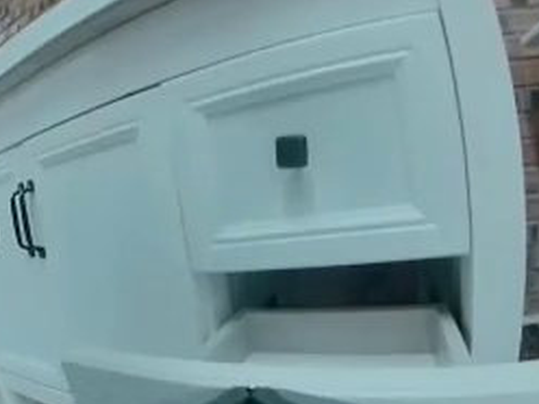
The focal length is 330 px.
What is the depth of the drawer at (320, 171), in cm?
31.4
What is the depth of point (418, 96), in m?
0.26
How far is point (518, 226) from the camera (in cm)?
24.2
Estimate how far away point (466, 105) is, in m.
0.24
